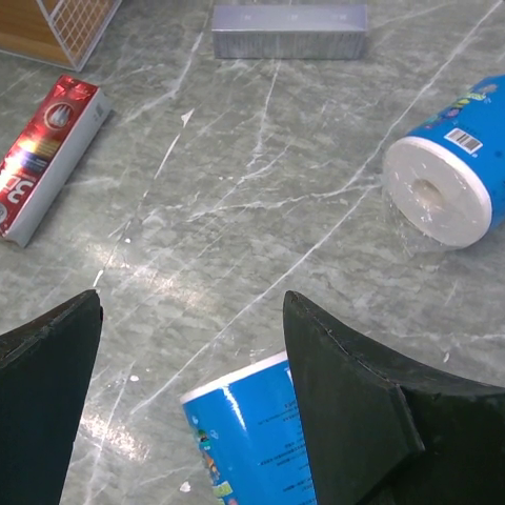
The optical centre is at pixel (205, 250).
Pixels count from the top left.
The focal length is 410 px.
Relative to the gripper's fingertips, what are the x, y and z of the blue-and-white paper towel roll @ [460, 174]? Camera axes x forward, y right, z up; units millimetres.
(165, 201, 77)

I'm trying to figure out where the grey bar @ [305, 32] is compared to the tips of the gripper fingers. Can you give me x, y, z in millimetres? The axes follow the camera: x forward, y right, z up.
(302, 117, 258)

